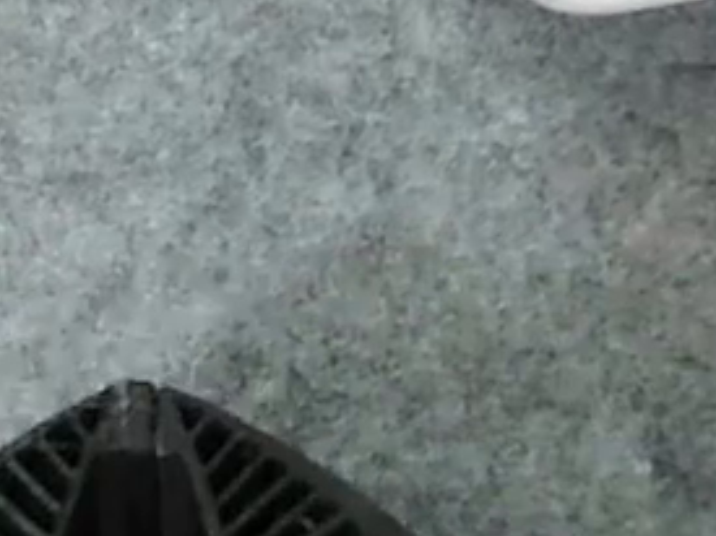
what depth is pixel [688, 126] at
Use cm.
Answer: 13.2 cm
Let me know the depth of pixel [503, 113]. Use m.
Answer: 0.132 m
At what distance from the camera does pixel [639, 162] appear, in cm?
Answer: 13.2 cm
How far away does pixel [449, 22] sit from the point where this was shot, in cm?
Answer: 13.3 cm
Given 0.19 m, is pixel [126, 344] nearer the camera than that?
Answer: yes
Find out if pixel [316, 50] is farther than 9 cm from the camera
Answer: yes
